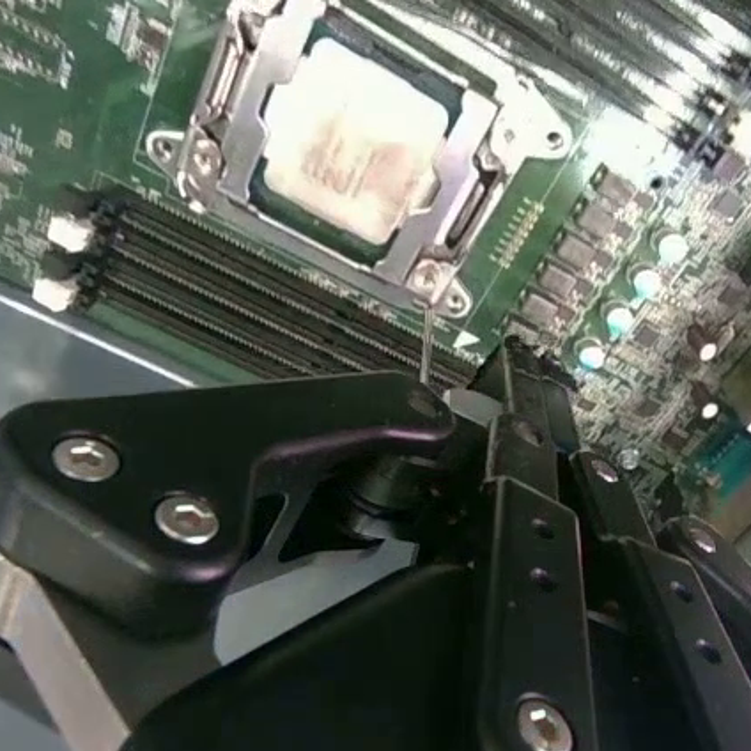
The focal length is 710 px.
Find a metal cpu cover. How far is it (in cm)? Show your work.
Pixel: (424, 229)
Edges: (208, 70), (491, 208)
Size in the image = √((491 − 208)² + (208 − 70)²) = 315 px
Physical size ≈ 8.2 cm
Distance = focal length × physical size / size in the image = 710 × 8.2 / 315 = 18.5 cm
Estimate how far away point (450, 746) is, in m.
0.064
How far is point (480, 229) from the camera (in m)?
0.202
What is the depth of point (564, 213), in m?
0.204
